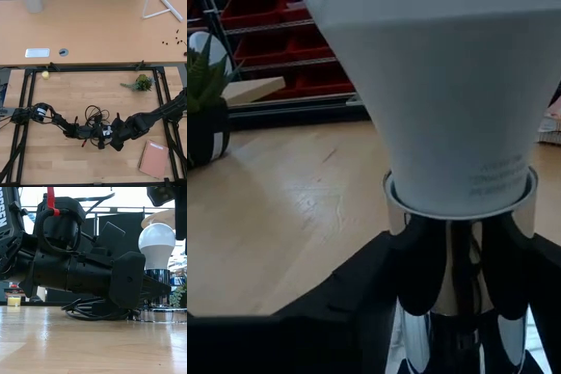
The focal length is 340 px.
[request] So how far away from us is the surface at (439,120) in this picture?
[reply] Roughly 6.2 cm
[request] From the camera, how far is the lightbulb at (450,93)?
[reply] Roughly 5.7 cm
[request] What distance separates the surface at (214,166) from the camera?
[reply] Roughly 37.1 cm
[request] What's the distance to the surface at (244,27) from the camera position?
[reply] Roughly 313.8 cm
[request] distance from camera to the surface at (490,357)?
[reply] Roughly 8.8 cm
